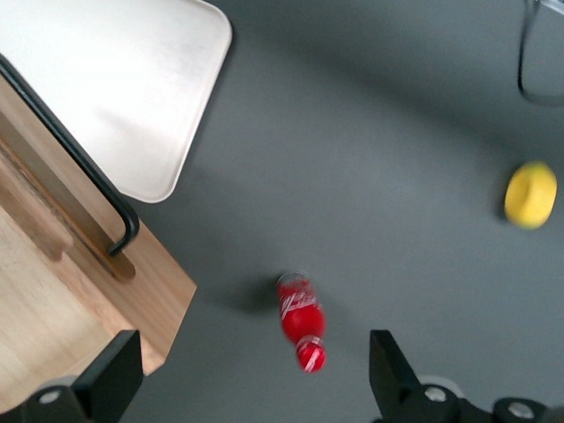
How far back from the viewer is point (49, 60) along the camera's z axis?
492mm

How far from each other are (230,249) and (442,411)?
48.0 centimetres

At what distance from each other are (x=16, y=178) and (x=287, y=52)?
40.3 cm

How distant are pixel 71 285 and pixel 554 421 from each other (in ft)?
0.655

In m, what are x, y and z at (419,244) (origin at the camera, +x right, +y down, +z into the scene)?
(0.202, 0.048, 0.575)

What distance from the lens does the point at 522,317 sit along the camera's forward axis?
0.609 meters

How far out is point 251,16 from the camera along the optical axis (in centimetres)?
50.1

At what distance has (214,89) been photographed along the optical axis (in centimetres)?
51.4

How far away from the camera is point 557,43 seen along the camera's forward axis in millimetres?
536

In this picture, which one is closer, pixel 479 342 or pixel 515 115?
pixel 515 115

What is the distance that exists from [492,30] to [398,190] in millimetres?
252

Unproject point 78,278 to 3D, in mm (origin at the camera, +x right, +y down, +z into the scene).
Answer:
(-103, 34, 194)

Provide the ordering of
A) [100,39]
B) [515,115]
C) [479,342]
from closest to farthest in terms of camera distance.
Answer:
1. [100,39]
2. [515,115]
3. [479,342]

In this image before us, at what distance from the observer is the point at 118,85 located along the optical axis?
50.4 cm

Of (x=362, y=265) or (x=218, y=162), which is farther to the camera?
(x=362, y=265)

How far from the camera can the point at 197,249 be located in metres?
0.554

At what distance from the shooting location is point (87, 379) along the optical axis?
0.355ft

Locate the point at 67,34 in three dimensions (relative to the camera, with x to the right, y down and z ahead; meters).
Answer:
(-0.276, -0.228, 0.488)

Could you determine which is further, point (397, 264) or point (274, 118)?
point (397, 264)

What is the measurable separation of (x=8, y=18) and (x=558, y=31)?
2.399ft

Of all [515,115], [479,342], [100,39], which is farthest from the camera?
[479,342]

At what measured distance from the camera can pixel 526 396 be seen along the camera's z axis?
637 mm

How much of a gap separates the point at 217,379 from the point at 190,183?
0.990 ft
